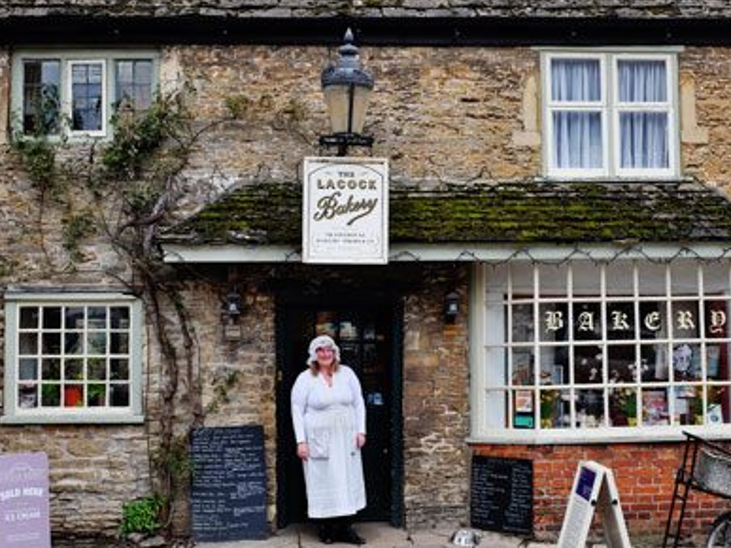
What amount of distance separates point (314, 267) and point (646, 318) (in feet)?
11.2

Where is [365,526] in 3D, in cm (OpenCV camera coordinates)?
(0, 260, 931)

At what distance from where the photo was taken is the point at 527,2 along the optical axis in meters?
9.51

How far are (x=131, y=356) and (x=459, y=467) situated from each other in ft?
11.6

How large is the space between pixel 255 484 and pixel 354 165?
3.31 meters

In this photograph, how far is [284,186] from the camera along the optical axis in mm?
9332

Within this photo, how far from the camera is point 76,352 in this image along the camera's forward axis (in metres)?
9.28

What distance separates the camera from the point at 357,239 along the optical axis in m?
8.52

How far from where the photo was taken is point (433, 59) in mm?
9531

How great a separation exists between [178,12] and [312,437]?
448cm

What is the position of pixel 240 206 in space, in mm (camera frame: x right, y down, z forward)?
(-1240, -667, 9010)

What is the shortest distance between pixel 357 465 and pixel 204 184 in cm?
326

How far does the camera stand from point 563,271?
30.1 ft

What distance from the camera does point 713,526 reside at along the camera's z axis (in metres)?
8.32

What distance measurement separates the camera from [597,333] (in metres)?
9.20

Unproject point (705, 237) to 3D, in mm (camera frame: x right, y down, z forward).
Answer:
(3294, -357, 8783)

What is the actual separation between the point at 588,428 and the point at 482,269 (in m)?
1.92

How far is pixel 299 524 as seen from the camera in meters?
9.44
